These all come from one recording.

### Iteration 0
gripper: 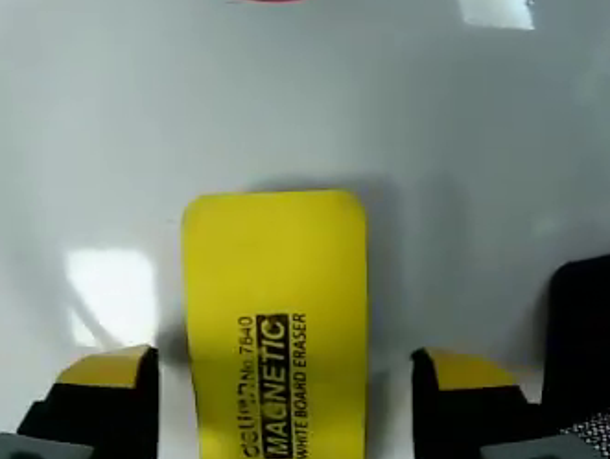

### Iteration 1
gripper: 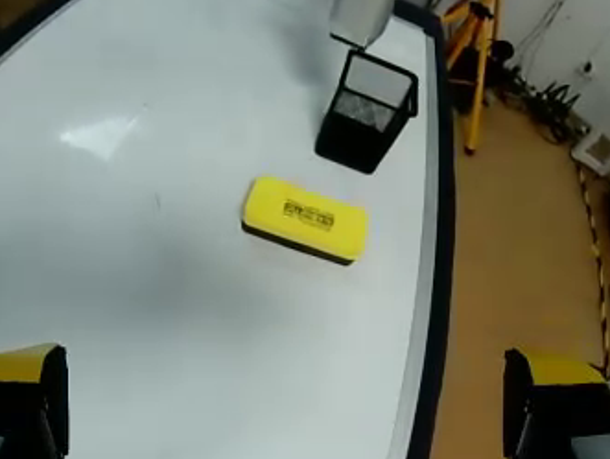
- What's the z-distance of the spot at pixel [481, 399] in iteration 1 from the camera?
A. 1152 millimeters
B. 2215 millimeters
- A
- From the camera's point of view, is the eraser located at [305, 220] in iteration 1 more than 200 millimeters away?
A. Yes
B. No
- A
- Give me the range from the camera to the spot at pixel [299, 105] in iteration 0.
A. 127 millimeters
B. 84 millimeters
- A
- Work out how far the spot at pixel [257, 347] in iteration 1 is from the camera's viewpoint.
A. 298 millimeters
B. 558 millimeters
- A
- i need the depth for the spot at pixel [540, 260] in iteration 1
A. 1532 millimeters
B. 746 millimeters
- A
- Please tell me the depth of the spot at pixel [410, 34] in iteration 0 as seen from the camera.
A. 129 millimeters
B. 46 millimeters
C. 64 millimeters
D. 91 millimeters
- A
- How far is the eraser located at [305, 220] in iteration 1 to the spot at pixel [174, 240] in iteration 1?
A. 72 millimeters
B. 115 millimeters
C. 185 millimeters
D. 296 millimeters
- B
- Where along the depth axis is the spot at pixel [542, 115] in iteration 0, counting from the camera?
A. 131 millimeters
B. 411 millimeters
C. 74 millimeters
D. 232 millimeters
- A
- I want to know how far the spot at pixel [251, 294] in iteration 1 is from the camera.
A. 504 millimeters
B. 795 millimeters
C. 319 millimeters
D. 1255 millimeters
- C
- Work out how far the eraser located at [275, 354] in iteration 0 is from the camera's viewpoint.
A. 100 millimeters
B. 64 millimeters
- A
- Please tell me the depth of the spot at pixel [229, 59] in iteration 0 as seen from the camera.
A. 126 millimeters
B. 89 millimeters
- A
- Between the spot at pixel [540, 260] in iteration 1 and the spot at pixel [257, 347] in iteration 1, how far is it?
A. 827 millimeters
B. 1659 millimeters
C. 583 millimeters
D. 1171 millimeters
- B
